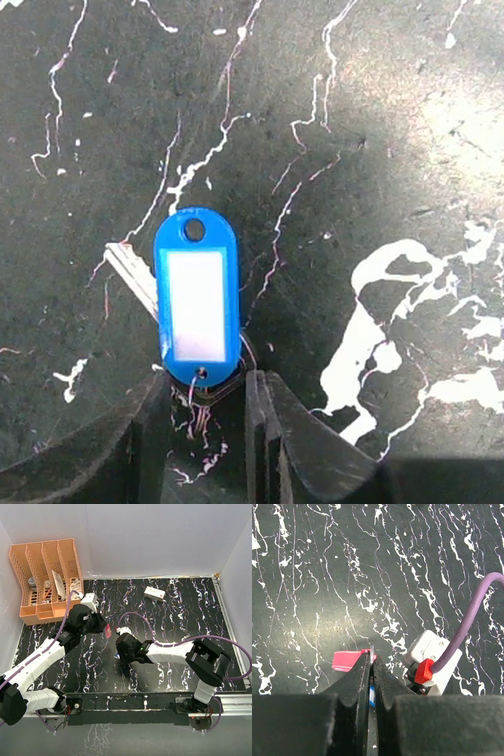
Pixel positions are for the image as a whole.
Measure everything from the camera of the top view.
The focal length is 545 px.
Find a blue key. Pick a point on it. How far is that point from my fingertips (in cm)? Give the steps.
Where the fingertips would meet: pixel (207, 381), depth ~ 14.9 cm
Blue key: pixel (197, 301), depth ~ 12.6 cm
Ahead = object depth - fingertip depth = 12.6 - 14.9 = -2.3 cm
Right of the fingertips ~ -0.1 cm
Down from the fingertips ~ -2.1 cm
Distance = sqrt(ahead**2 + right**2 + down**2) = sqrt((-2.3)**2 + (-0.1)**2 + (-2.1)**2) = 3.1 cm
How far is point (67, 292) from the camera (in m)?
0.16
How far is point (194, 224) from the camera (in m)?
0.12
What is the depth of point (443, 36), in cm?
12.1
